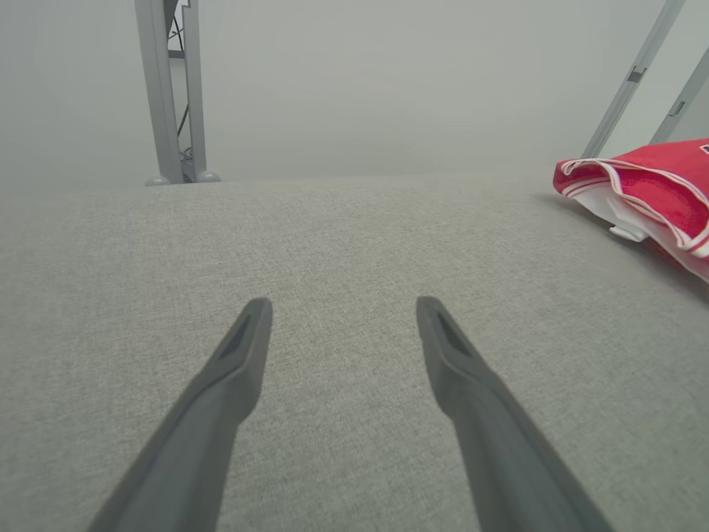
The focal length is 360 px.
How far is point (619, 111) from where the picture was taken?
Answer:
902 mm
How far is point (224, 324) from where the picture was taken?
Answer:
178 mm
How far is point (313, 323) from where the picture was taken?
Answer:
188 mm
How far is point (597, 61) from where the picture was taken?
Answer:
781 mm
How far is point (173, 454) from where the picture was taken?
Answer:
61 mm
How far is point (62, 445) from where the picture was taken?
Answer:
124 mm
